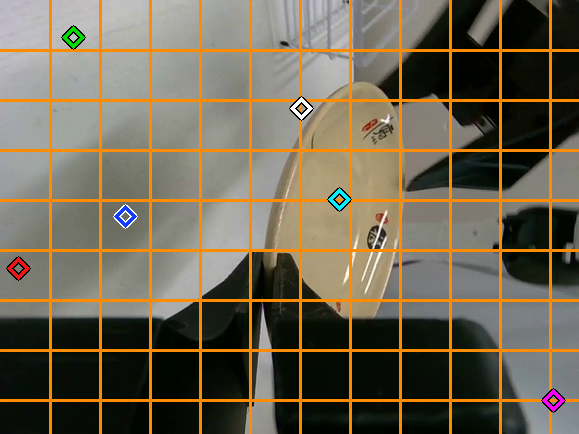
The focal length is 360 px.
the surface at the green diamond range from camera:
9 in
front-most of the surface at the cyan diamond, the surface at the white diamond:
the surface at the cyan diamond
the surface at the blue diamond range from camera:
12 in
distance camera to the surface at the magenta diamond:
51 in
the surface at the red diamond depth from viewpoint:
9 in
